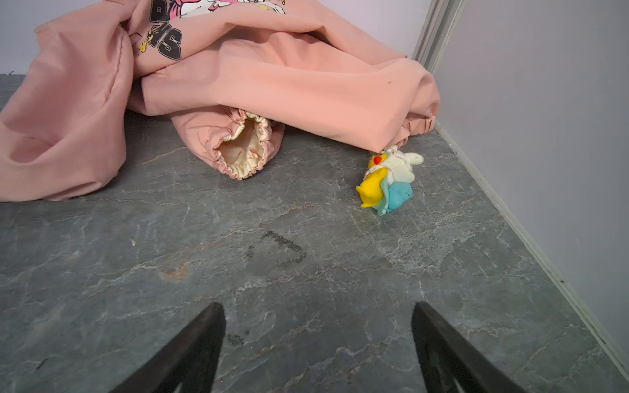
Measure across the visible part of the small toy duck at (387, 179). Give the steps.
Physical span ≈ 4.3 cm
Edge pixels: (367, 171), (412, 190)
Apparent span = √((412 − 367)² + (190 − 171)²) = 49 px
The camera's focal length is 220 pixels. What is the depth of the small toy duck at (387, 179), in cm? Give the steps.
Depth = focal length × physical span ÷ apparent span = 220 × 4.3 ÷ 49 = 19.3 cm
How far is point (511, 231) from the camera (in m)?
0.218
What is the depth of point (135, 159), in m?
0.237
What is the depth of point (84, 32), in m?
0.225
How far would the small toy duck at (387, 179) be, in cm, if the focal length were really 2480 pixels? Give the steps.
Depth = focal length × physical span ÷ apparent span = 2480 × 4.3 ÷ 49 = 217.6 cm
